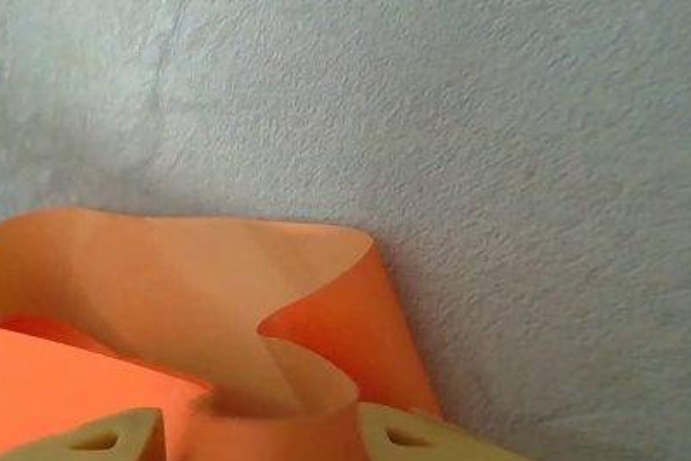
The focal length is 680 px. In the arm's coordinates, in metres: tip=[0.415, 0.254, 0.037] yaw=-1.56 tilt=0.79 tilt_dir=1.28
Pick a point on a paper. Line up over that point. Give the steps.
Paper: at (103, 314)
Going straight down, the gripper lands at: (354, 375)
Error right in the picture: about -0.053 m
Error up in the picture: about -0.002 m
Picture right, in the arm's axes = (cos(yaw), sin(yaw)) = (cos(-1.56), sin(-1.56)) = (0.011, -1.000)
Picture up, in the arm's axes = (-sin(yaw), cos(yaw)) = (1.000, 0.011)
Move = error right * picture right + error up * picture up = -0.053 * (0.011, -1.000) + (-0.002) * (1.000, 0.011) = (-0.003, 0.053) m
Target = tip + move = (0.415, 0.254) + (-0.003, 0.053) = (0.412, 0.307) m
Length of the move = sqrt((-0.003)^2 + 0.053^2) = 0.053 m
Lined up before the move (within 0.02 m)? 0.053 >= 0.02, so no
